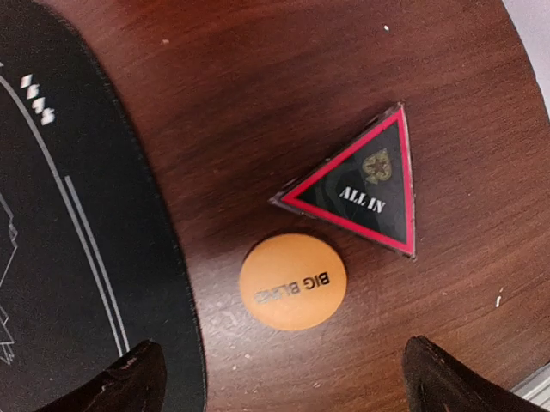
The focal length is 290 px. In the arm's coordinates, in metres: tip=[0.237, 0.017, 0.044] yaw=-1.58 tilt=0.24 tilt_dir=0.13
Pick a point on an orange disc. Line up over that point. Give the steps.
Orange disc: pixel (293, 281)
Where the gripper would land: (285, 309)
Gap right in the image ≈ 0.004 m
Gap up in the image ≈ 0.014 m
Image right, in the arm's axes = (cos(yaw), sin(yaw)) = (cos(-1.58), sin(-1.58)) = (-0.009, -1.000)
Image up, in the arm's axes = (-sin(yaw), cos(yaw)) = (1.000, -0.009)
Move = gap right × image right + gap up × image up = 0.004 × (-0.009, -1.000) + 0.014 × (1.000, -0.009) = (0.014, -0.004) m
Target = tip + move = (0.237, 0.017) + (0.014, -0.004) = (0.251, 0.013) m
Length of the move = √(0.014² + (-0.004)²) = 0.015 m
Lined up to begin with (within 0.02 m)? 0.015 < 0.02, so yes
